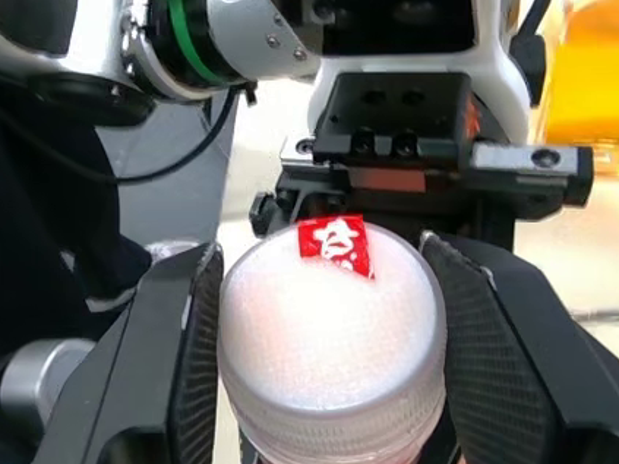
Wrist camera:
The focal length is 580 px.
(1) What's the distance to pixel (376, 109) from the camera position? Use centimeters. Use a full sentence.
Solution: Pixel (376, 109) is at a depth of 14.7 cm.
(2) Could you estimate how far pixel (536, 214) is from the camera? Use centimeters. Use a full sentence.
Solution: Pixel (536, 214) lies at roughly 14.3 cm from the camera.
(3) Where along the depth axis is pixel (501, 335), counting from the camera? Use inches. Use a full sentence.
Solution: From the lens, pixel (501, 335) is about 2.8 in away.
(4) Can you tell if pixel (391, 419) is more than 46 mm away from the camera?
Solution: yes
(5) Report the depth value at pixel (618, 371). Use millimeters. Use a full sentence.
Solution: The camera is separated from pixel (618, 371) by 64 mm.
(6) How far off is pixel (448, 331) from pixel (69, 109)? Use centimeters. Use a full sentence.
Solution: The distance of pixel (69, 109) from pixel (448, 331) is about 25.6 cm.
